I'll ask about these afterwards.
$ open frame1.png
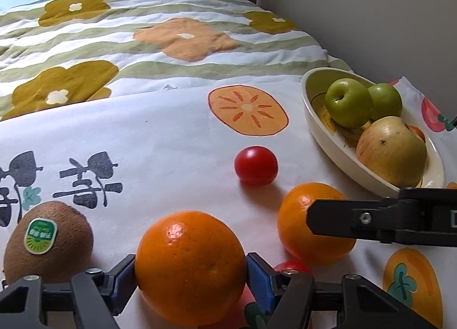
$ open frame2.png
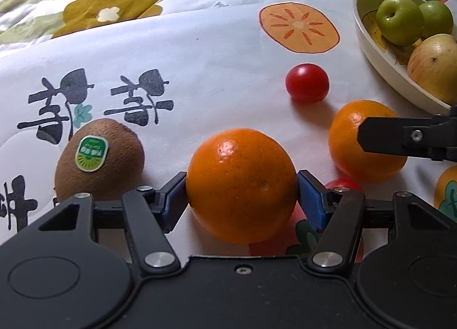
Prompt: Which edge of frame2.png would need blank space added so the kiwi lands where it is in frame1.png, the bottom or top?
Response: Top.

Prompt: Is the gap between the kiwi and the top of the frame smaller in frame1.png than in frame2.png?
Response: No.

